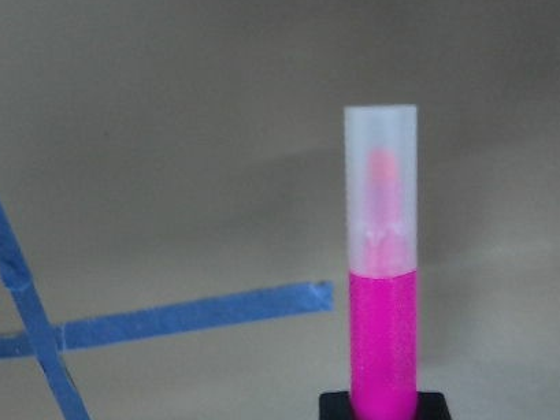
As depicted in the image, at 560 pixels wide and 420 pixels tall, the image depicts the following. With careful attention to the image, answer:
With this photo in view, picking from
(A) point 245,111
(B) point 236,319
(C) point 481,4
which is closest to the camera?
(C) point 481,4

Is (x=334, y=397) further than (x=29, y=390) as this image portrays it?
No

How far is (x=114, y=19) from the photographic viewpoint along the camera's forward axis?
6.77 inches

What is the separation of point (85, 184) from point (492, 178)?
116 millimetres

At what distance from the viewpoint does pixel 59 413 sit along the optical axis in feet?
0.728

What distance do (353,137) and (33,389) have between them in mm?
148

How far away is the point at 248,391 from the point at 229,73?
97 mm

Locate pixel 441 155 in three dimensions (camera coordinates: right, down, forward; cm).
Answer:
(4.1, -1.4, 15.7)

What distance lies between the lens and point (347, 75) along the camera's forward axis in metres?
0.158

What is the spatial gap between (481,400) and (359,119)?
9.1cm

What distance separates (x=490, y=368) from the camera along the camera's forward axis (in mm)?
172

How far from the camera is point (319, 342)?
0.185 metres

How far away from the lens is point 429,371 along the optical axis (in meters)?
0.178

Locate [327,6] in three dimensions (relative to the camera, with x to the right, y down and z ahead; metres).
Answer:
(0.012, -0.050, 0.154)

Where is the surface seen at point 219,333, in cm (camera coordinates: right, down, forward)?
(-1.8, 3.7, 19.4)

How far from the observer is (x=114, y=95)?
179mm

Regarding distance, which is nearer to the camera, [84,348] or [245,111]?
[245,111]

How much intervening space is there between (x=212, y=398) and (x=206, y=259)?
4.8 cm

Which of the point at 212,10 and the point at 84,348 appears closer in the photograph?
the point at 212,10

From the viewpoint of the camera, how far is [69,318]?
20.9 centimetres

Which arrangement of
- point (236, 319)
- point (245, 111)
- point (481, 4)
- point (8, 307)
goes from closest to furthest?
point (481, 4) < point (245, 111) < point (236, 319) < point (8, 307)

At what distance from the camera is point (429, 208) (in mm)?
163
